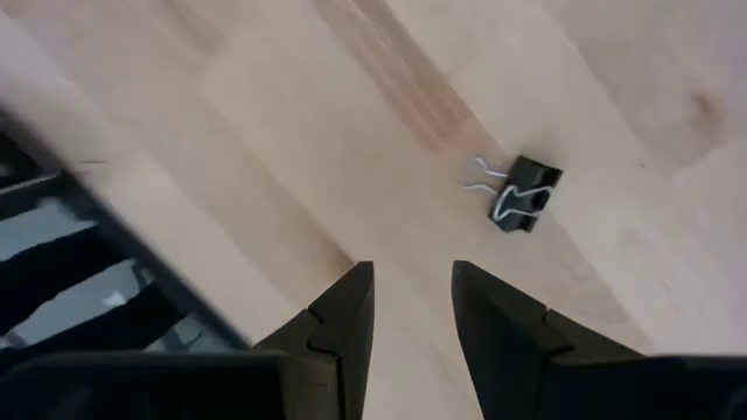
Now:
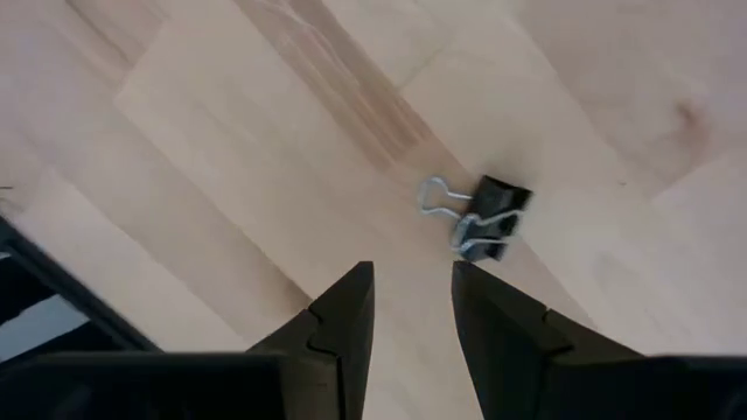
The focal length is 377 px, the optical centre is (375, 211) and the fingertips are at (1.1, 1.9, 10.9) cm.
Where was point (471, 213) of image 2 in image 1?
[509, 185]
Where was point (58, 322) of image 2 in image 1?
[130, 285]
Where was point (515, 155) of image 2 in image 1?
[548, 138]
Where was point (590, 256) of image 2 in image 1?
[612, 230]
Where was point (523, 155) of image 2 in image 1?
[555, 138]
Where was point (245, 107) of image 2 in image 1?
[311, 93]
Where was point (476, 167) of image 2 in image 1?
[513, 148]
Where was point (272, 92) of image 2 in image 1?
[336, 80]
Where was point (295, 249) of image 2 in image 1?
[346, 220]
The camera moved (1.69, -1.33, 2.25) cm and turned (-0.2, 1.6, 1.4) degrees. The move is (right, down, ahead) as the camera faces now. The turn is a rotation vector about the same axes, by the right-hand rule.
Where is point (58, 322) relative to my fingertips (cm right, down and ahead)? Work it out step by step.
In image 1: (130, 285)
Lens distortion: small
Corrected for the turn = (130, 285) rotated by (0.2, -1.6, -1.4) degrees = (117, 291)
Disparity in x = 117 - 58 = 59 px
Pixels from centre = 117 - 375 = -258 px
Depth = (focal length · move right - pixels from centre · move ahead) / disparity = (377 · 1.69 - (-258) · 2.25) / 59 = (637.13 - (-580.5)) / 59 = 1217.63 / 59 = 20.6 cm
Right of the camera ≈ -17.6 cm
Down from the camera ≈ 6.2 cm
From the fingertips = (right, down, depth) - fingertips = (-17.6, 6.2, 20.6) - (1.1, 1.9, 10.9) = (-18.7, 4.3, 9.7) cm
Would the fingertips close on that exact spot? no
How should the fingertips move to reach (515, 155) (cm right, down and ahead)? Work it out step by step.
In image 1: (548, 138)
Lens distortion: small
Corrected for the turn = (548, 138) rotated by (0.2, -1.6, -1.4) degrees = (534, 134)
Disparity in y = 134 - 155 = -21 px
Pixels from centre = 134 - 211 = -77 px
Depth = (focal length · move down - pixels from centre · move ahead) / disparity = (377 · (-1.33) - (-77) · 2.25) / (-21) = (-501.41 - (-173.25)) / (-21) = -328.16 / (-21) = 15.6 cm
Right of the camera = (x - centre x) · depth / focal length = (515 - 375) · 15.6 / 377 = 5.8 cm
Down from the camera = (y - centre y) · depth / focal length = (155 - 211) · 15.6 / 377 = -2.3 cm
From the fingertips = (right, down, depth) - fingertips = (5.8, -2.3, 15.6) - (1.1, 1.9, 10.9) = (4.7, -4.2, 4.7) cm
Would the fingertips close on that exact spot? no
